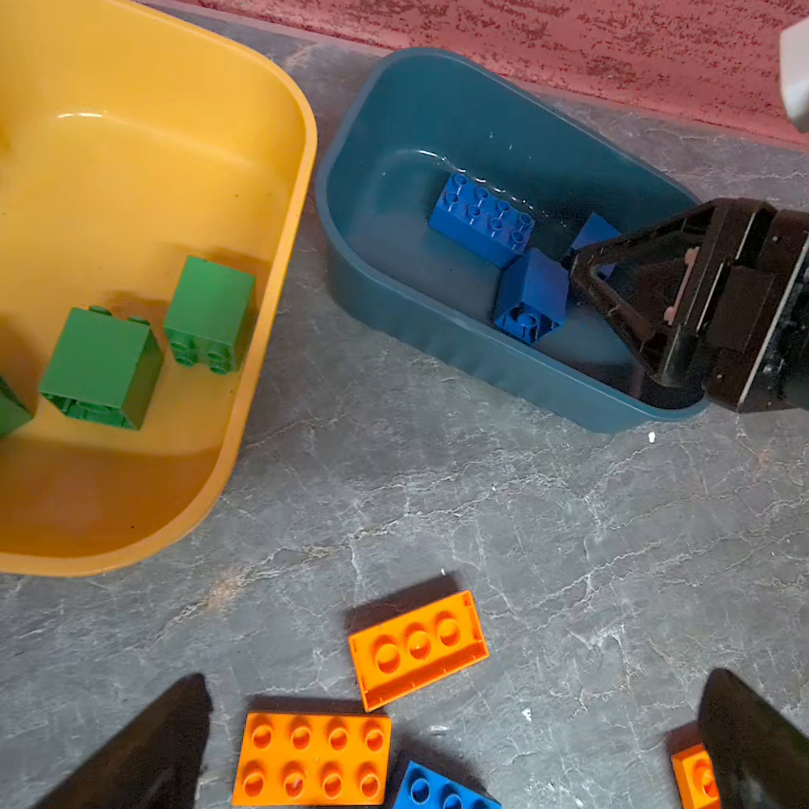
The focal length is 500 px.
<question>Imagine showing someone this image flipped left-to-right; which object would they see farther left, the orange lego at pixel 423,645 or the chunky green lego at pixel 107,359?
A) the chunky green lego
B) the orange lego</question>
<answer>B</answer>
<question>Which way, right or left, should the robot turn its wrist to bring the chunky green lego at pixel 107,359 to the middle of the picture?
A) right
B) left</question>
<answer>B</answer>
<question>Would the test x > width / 2 evaluate to true for the yellow tub at pixel 63,143?
A) yes
B) no</question>
<answer>B</answer>
